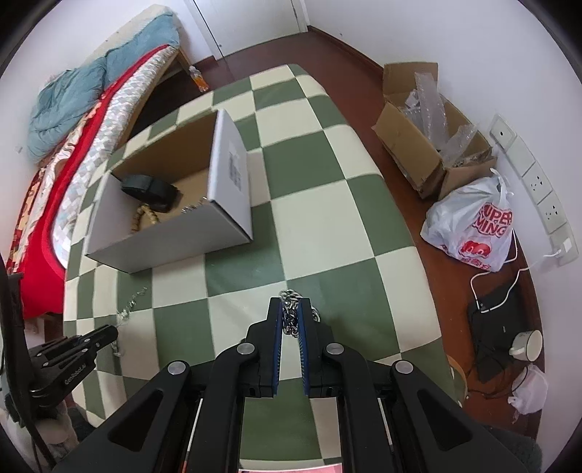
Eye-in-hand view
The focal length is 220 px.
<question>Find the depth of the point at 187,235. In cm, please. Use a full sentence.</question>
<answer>The camera sees the point at 187,235 at a depth of 17 cm.</answer>
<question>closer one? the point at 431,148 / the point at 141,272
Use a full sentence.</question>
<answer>The point at 431,148 and the point at 141,272 differ in depth, and the closer of them is the point at 141,272.</answer>
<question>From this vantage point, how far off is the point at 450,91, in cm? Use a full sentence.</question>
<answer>The camera sees the point at 450,91 at a depth of 48 cm.</answer>
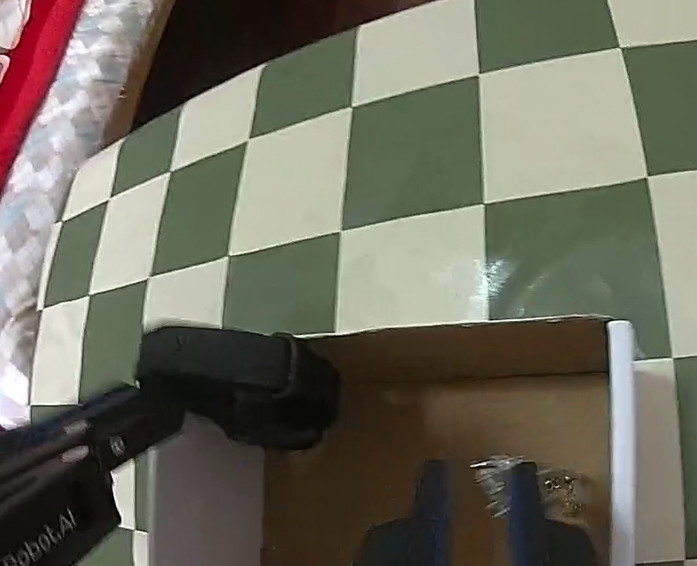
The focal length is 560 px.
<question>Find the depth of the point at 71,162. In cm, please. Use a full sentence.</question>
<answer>The camera sees the point at 71,162 at a depth of 54 cm.</answer>
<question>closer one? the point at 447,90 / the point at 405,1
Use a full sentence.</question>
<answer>The point at 447,90 and the point at 405,1 differ in depth, and the closer of them is the point at 447,90.</answer>
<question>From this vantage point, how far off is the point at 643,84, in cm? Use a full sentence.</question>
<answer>The camera sees the point at 643,84 at a depth of 23 cm.</answer>
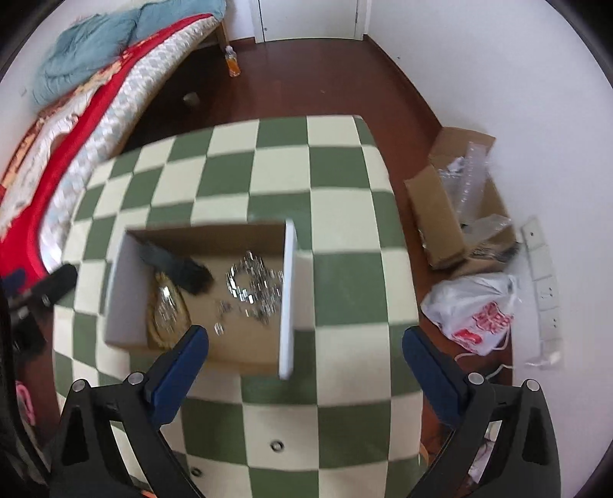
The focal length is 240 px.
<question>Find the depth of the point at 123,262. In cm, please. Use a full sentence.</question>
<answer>The camera sees the point at 123,262 at a depth of 19 cm.</answer>
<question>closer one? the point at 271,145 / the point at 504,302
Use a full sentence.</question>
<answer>The point at 271,145 and the point at 504,302 differ in depth, and the closer of them is the point at 271,145.</answer>
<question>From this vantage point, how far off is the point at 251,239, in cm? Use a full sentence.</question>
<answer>The camera sees the point at 251,239 at a depth of 22 cm.</answer>
